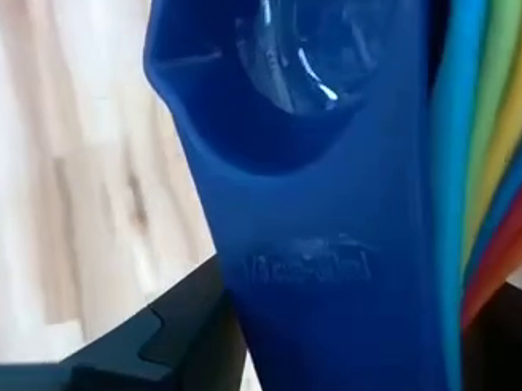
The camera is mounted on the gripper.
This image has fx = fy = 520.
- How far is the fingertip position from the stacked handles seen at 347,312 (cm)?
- ~3.8 cm
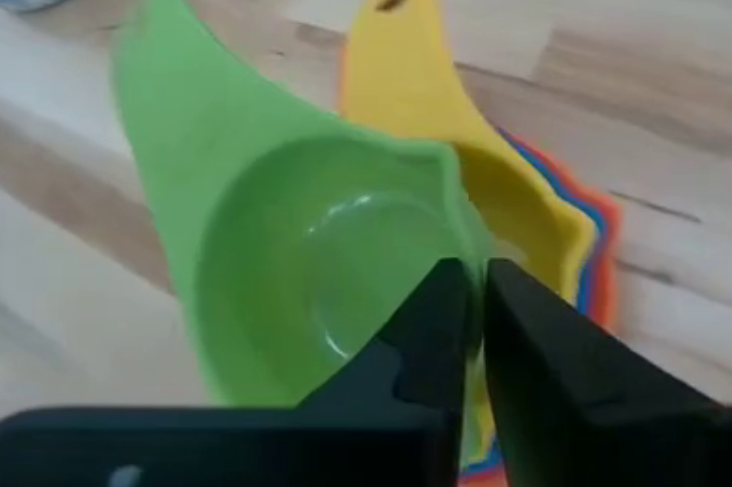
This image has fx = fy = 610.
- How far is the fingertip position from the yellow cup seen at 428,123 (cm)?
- ~6.2 cm
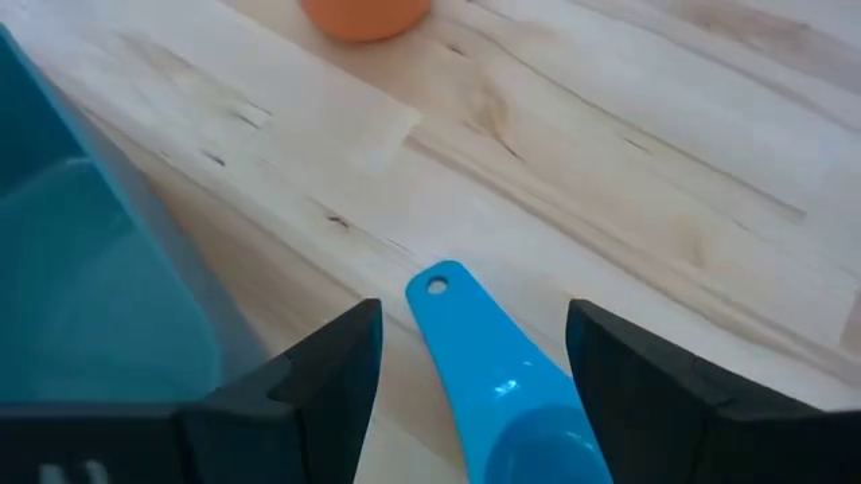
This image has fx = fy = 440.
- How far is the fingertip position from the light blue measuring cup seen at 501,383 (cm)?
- ~6.8 cm
